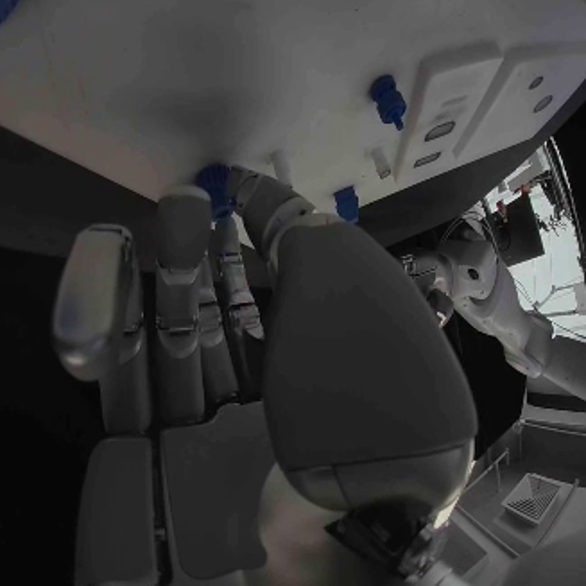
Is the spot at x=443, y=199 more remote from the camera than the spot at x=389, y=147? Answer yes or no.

Yes

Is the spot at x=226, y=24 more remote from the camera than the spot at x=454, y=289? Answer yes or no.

No

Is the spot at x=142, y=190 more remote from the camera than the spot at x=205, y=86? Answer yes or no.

Yes

